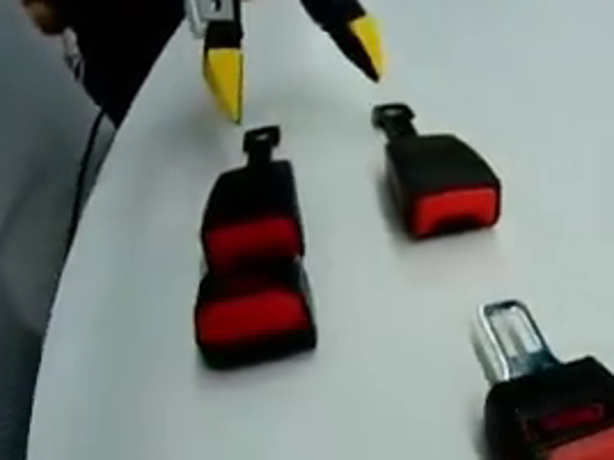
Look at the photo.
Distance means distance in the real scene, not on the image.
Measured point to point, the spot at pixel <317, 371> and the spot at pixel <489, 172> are 134mm apart.
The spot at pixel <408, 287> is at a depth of 230mm.
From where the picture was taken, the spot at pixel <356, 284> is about 237mm away.
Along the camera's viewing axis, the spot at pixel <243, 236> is 238mm out.
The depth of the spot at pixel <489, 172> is 241mm.
